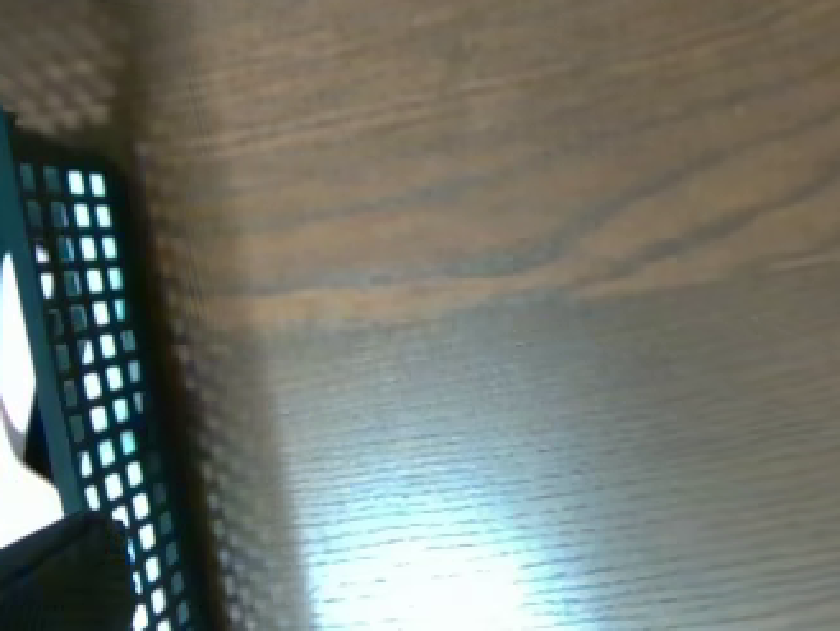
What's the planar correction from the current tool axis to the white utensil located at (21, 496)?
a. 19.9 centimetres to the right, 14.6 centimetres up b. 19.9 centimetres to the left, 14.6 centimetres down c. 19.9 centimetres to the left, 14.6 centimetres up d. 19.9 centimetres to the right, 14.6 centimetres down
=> b.
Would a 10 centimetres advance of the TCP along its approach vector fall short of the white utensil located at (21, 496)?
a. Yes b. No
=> a.
